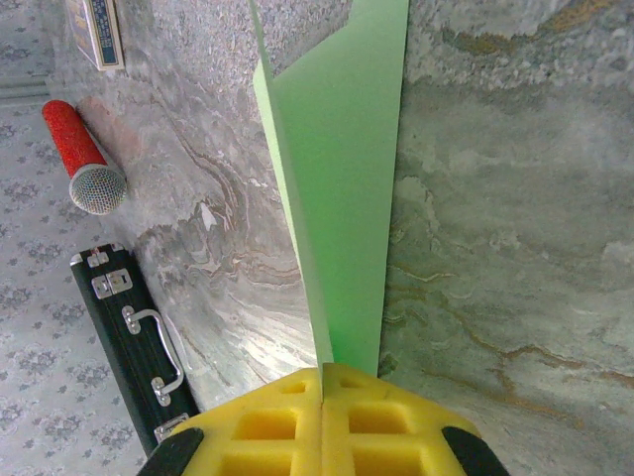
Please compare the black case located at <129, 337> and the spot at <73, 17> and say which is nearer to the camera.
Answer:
The spot at <73, 17> is nearer the lens.
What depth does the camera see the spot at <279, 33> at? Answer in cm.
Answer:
It's about 13.2 cm away.
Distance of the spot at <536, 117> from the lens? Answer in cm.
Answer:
Roughly 7.7 cm from the viewpoint.
